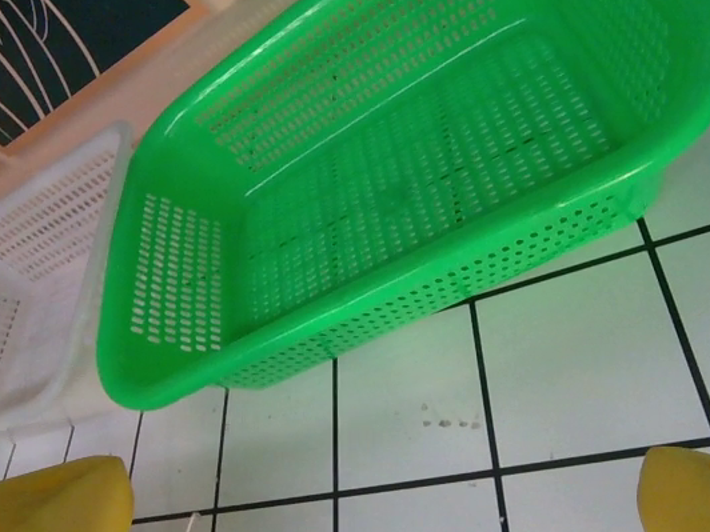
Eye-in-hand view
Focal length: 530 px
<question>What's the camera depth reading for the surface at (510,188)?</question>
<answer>32.8 centimeters.</answer>
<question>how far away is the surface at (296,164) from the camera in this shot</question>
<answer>46.3 centimeters.</answer>
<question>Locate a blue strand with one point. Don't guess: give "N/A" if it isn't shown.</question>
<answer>N/A</answer>
